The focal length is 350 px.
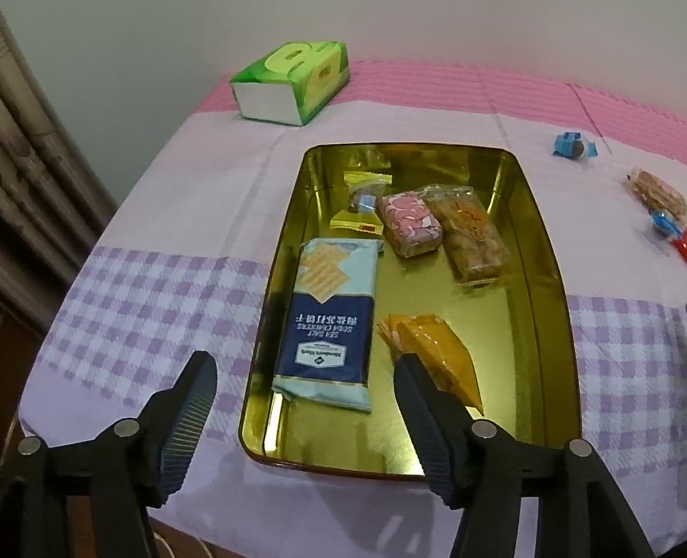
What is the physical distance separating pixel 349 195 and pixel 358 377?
144 millimetres

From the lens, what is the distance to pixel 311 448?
191 millimetres

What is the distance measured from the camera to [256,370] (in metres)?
0.177

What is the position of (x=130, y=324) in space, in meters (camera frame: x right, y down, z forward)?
(-0.171, 0.039, 0.247)

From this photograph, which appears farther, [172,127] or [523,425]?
[172,127]

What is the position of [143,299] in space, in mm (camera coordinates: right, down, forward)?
(-165, 18, 260)

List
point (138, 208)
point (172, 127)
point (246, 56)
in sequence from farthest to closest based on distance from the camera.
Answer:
point (172, 127) → point (246, 56) → point (138, 208)

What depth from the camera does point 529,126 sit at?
0.350 metres

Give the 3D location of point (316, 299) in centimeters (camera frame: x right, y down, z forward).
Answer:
(-1.7, 1.4, 23.0)

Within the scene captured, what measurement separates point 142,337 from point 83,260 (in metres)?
0.792

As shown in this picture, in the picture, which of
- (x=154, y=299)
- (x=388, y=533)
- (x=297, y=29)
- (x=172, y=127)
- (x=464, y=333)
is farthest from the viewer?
(x=172, y=127)

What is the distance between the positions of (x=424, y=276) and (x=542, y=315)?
3.57 inches

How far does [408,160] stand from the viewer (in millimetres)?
278

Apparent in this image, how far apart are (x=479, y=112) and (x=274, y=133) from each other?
0.810ft

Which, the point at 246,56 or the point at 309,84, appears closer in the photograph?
the point at 309,84

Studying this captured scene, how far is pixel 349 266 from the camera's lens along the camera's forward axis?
24.4 cm

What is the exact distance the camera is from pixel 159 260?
282 millimetres

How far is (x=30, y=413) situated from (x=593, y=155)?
607 mm

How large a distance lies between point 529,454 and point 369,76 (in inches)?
19.35

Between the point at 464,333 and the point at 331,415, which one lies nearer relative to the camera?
the point at 331,415

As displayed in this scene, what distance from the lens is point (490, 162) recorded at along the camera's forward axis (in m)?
0.263

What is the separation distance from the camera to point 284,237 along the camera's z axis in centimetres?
22.4

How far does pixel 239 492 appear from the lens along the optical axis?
178 mm
